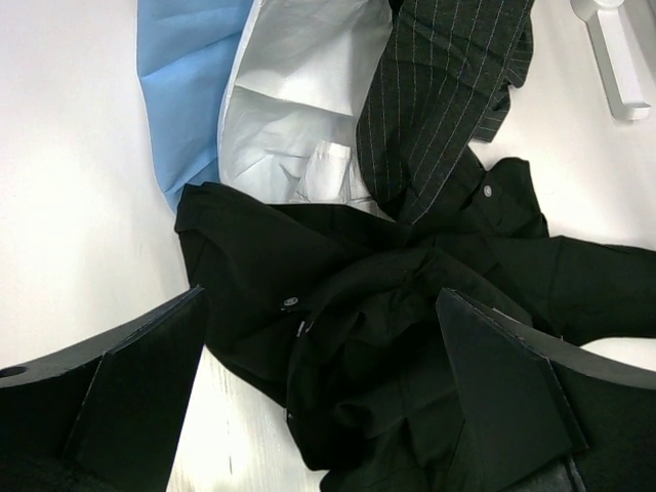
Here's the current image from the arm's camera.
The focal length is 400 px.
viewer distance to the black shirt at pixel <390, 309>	31 cm
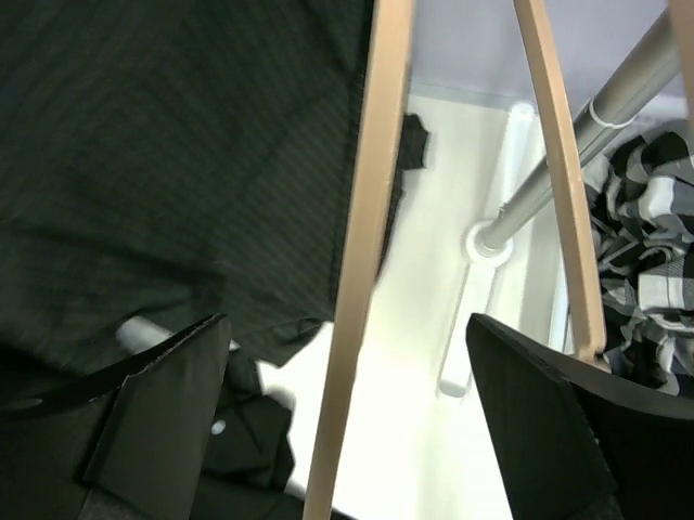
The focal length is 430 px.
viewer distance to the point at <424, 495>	47 cm
